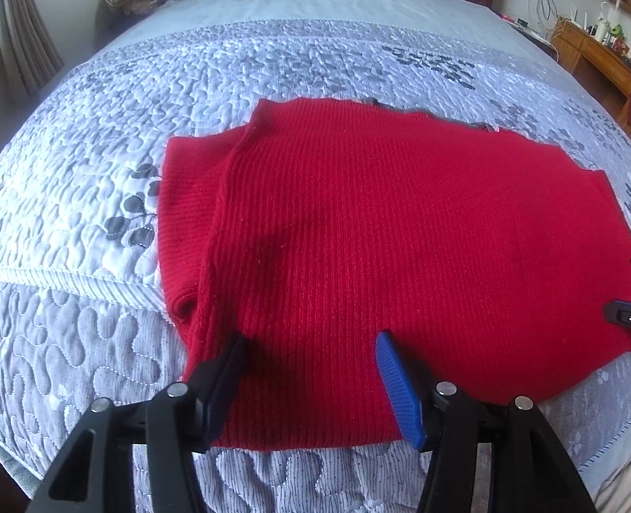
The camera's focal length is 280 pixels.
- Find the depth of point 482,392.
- It's 0.113 meters away.
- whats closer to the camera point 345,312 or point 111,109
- Should be point 345,312.
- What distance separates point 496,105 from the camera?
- Somewhere near 0.320 meters.
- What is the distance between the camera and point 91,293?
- It's 0.140 meters away.
